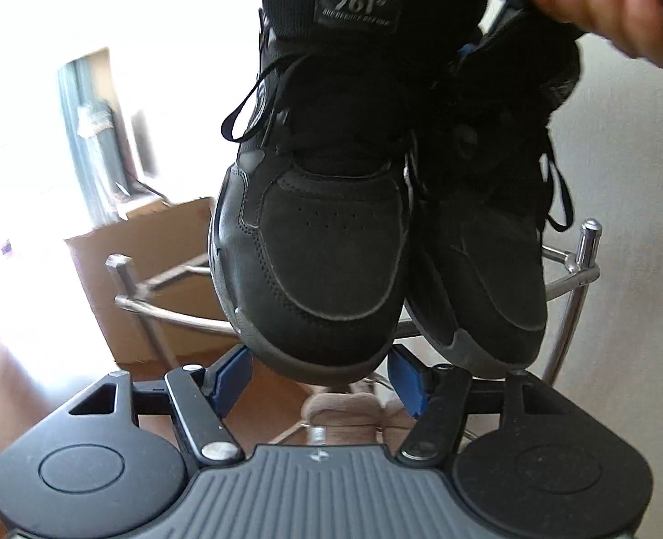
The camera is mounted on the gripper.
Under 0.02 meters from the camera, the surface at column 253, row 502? no
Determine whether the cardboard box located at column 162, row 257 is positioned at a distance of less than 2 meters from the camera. yes
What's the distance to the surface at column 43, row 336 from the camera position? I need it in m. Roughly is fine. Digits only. 1.6
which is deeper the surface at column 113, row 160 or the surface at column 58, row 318 surface at column 113, row 160
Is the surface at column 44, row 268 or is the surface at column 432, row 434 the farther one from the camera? surface at column 44, row 268
